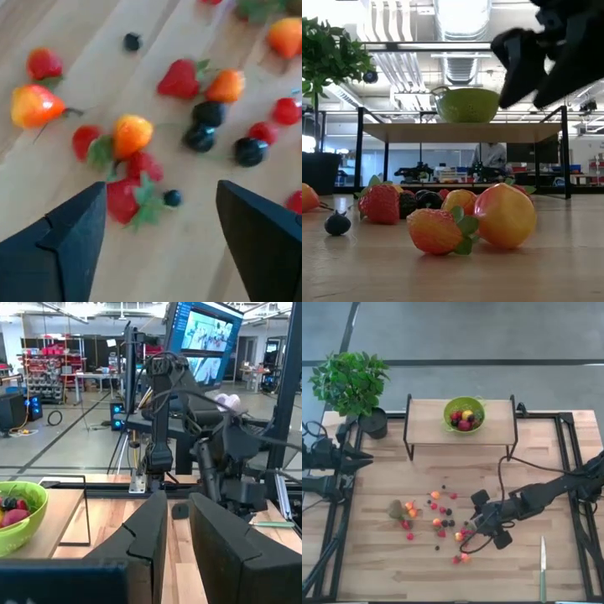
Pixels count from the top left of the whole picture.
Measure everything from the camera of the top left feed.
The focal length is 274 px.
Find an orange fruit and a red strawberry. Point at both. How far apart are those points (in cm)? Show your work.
Orange fruit: pixel (132, 132), depth ~ 19.3 cm
Red strawberry: pixel (126, 201), depth ~ 17.6 cm
Offset in the image plane ~ 4.5 cm
Depth offset = 19.3 - 17.6 = 1.7 cm
Total distance = sqrt(offset in the image plane**2 + depth offset**2) = sqrt(4.5**2 + 1.7**2) = 4.8 cm
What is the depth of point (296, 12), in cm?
28.5
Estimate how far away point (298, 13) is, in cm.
28.5
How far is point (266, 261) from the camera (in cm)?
7.3
